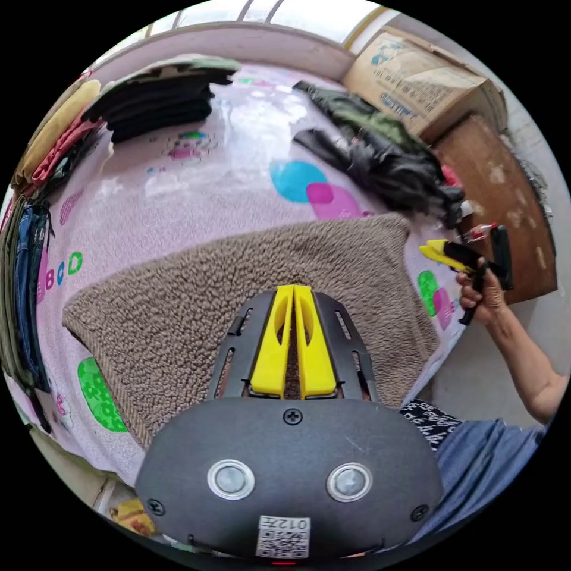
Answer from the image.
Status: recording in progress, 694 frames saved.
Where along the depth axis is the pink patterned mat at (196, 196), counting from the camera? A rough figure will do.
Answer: 0.21 m
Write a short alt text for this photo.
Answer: A black and yellow gripper over a brown fluffy cloth, with folded clothes around it on a pink patterned surface.
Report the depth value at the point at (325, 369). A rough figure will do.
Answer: 0.07 m
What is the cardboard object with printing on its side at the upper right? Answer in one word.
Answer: Box
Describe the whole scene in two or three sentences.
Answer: A gripper with yellow fingertips is held over a brown, fluffy piece of fabric on a pale pink patterned surface. Folded clothes are stacked on the left and at the back, with a dark, shiny bundle and a cardboard box towards the right. At the right edge, a person's hand holds another device with yellow tips.
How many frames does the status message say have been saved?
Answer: The status message says 694 frames have been saved.
